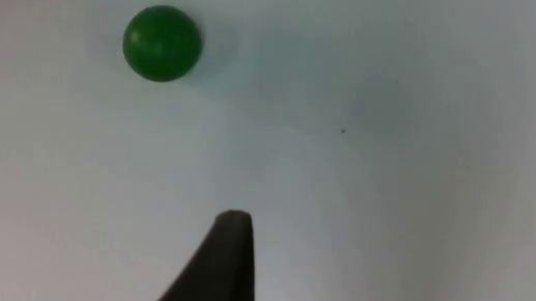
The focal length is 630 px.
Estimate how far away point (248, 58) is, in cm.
38.5
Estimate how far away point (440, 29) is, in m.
0.386
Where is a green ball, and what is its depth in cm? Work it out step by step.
Position in the image: (162, 44)
Endpoints: (134, 16), (189, 70)
Span in pixels = √((189 - 134)² + (70 - 16)²) = 77 px
Actual span ≈ 4.3 cm
Depth = focal length · actual span / span in pixels = 630 · 4.3 / 77 = 35.2 cm
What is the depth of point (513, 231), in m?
0.357
